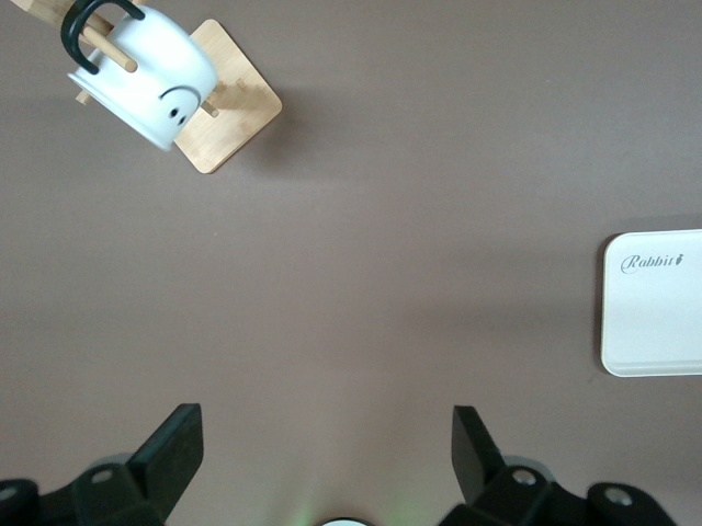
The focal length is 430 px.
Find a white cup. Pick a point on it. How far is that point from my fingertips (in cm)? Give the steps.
Where the fingertips would meet: pixel (327, 428), depth ≈ 16.4 cm
White cup: pixel (157, 98), depth ≈ 34.6 cm
Ahead = object depth − fingertip depth = 34.6 − 16.4 = 18.2 cm
Right of the fingertips ≈ -15.1 cm
Down from the fingertips ≈ -20.2 cm
Distance = √(ahead² + right² + down²) = √(18.2² + (-15.1)² + (-20.2)²) = 31.1 cm
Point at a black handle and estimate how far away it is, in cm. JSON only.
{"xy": [77, 16], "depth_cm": 30.9}
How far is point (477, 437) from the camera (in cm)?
12.5
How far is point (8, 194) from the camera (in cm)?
67.0
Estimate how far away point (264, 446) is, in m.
0.712
